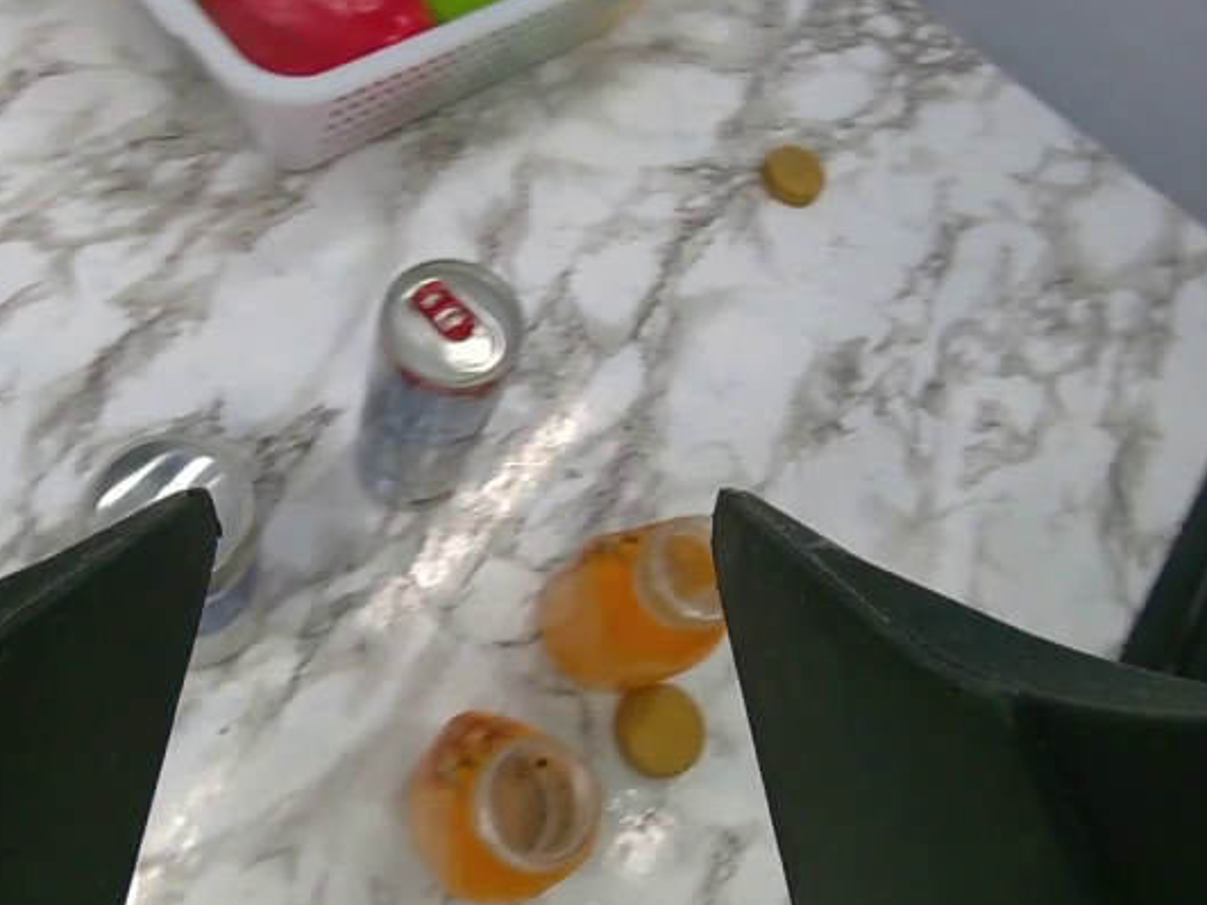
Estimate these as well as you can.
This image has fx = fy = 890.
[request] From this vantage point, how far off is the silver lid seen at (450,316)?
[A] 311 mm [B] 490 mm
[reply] [A]
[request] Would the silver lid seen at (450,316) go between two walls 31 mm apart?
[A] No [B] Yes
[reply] [A]
